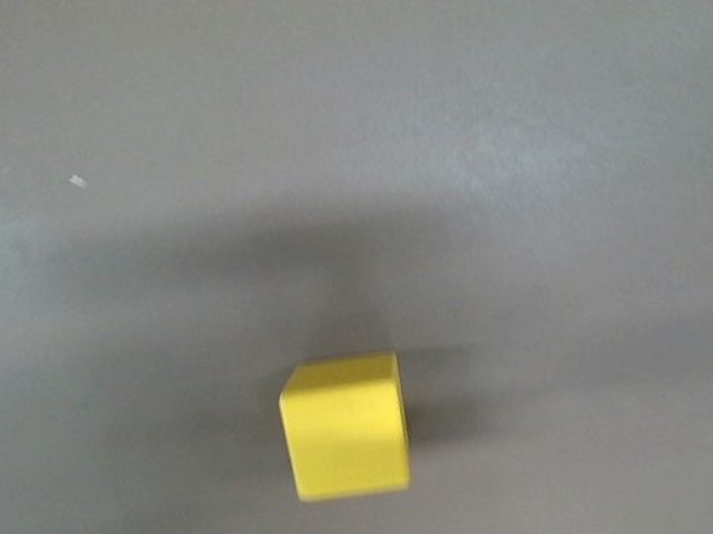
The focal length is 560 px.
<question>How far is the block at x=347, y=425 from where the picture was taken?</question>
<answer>Close to 23.6 centimeters.</answer>
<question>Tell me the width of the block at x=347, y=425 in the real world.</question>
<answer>5.2 centimeters or so.</answer>
